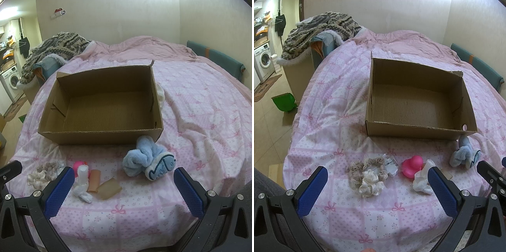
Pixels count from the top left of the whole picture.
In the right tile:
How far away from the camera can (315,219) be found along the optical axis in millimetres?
150

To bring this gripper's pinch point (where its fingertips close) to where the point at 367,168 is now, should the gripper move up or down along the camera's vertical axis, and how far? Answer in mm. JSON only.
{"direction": "down", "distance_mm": 46}

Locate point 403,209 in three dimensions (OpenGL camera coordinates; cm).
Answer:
(4.5, -15.4, -18.0)

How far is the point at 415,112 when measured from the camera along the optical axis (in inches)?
13.68

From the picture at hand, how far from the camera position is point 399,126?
0.227m

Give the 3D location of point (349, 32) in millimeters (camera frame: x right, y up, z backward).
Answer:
(-224, 705, -665)

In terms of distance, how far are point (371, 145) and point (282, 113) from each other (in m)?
1.211

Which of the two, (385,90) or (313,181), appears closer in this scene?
(313,181)

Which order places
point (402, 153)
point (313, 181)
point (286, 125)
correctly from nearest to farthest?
point (313, 181) < point (402, 153) < point (286, 125)

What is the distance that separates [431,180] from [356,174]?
15.9 centimetres

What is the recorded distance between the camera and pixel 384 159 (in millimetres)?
243

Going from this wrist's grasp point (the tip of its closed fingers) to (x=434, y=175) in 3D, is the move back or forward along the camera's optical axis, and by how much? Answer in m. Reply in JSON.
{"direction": "back", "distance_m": 0.040}

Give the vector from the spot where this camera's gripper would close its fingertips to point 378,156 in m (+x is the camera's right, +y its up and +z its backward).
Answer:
(-0.001, -0.027, -0.136)

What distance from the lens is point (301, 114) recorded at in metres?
0.307

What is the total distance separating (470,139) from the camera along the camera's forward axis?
328 millimetres

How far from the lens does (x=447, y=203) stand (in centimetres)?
6.2

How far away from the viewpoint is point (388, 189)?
0.216 metres

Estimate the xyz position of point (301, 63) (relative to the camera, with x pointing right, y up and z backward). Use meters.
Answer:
(-0.507, 0.418, -0.581)

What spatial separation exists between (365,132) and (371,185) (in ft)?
0.494

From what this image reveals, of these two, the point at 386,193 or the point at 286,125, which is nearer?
the point at 386,193

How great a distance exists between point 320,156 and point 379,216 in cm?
18.0

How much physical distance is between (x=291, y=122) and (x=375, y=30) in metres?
1.584

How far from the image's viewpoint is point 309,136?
273mm

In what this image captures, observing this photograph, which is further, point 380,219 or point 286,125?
point 286,125

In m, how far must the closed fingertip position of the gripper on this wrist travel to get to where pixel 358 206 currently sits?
0.121

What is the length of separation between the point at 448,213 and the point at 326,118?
34.8 cm

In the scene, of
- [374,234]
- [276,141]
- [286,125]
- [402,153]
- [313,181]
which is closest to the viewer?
[313,181]
